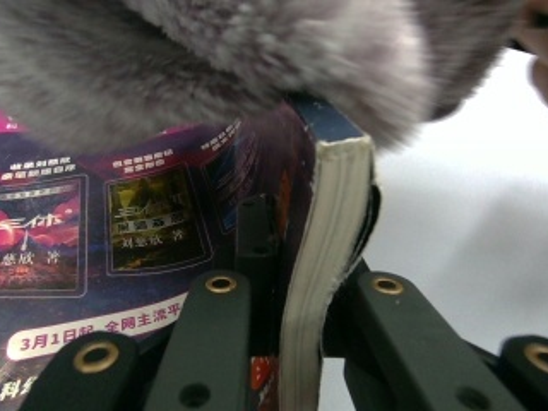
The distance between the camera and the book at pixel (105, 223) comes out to 16 cm.
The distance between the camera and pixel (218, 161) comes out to 20 cm.
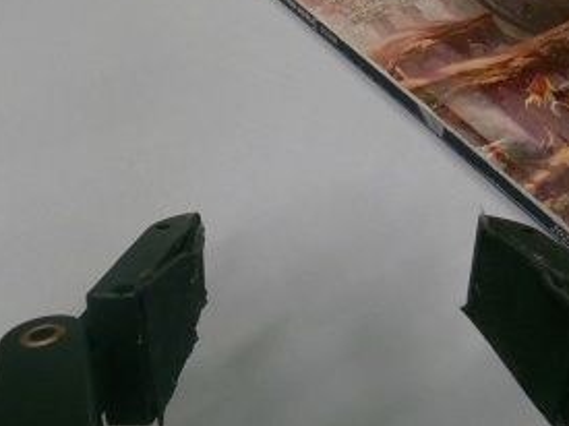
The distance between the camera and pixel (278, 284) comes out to 13 cm.
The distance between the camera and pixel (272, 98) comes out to 18 cm.
